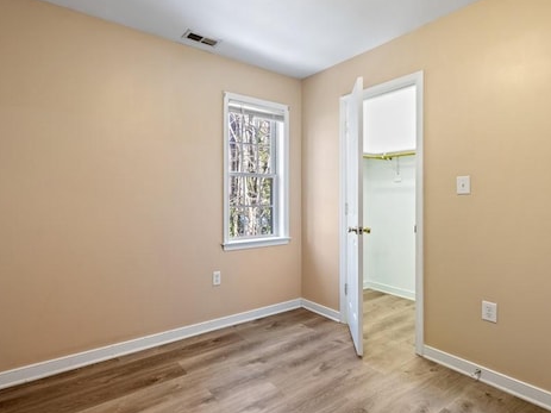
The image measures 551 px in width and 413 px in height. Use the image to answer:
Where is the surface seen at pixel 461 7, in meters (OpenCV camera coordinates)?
(1.24, -1.35, 2.27)

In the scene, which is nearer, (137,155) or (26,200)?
(26,200)

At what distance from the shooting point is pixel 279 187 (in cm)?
344

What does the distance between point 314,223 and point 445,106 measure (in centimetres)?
159

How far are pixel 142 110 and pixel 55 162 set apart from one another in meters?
0.74

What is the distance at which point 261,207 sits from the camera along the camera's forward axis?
11.0ft

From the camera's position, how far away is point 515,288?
2.14 metres

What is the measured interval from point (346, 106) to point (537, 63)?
1374 mm

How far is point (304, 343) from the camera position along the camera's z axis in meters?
2.68

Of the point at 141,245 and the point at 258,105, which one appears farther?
the point at 258,105

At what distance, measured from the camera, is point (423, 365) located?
243 cm

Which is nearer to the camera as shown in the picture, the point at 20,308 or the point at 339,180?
the point at 20,308

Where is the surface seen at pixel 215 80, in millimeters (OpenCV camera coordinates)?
(-551, -1145, 2784)

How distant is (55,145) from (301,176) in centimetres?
237

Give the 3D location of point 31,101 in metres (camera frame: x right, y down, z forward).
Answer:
(-1.58, -0.68, 1.86)

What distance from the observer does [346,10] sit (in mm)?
2225

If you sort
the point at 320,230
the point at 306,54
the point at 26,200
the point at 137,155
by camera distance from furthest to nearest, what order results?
the point at 320,230, the point at 306,54, the point at 137,155, the point at 26,200

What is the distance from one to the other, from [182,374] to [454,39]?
116 inches

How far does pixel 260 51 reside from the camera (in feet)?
9.11

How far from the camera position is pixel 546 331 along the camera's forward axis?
2038 mm

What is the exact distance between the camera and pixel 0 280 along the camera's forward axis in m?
1.79

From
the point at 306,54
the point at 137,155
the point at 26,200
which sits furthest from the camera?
the point at 306,54

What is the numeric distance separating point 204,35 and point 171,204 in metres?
1.38
